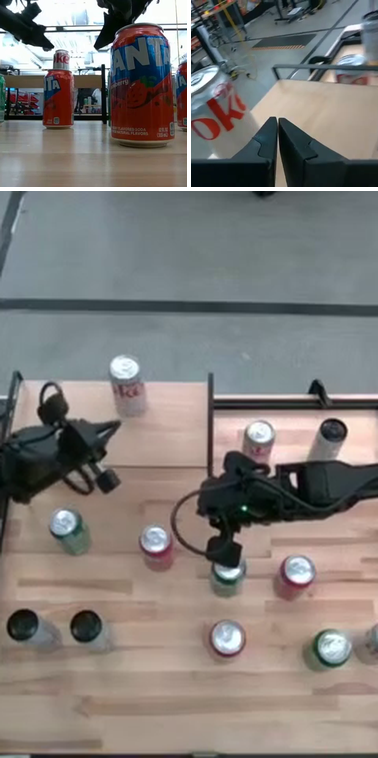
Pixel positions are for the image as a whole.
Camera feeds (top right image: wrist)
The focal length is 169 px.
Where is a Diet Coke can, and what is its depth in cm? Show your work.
Location: (206, 112)
Endpoints: (192, 129), (239, 94)
Apparent size = √((239 − 192)² + (129 − 94)²) = 59 px
Actual size ≈ 5.8 cm
Depth = focal length × actual size ÷ apparent size = 169 × 5.8 ÷ 59 = 16.6 cm
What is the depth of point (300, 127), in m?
0.23
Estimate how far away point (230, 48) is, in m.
4.04
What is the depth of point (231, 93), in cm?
16.8
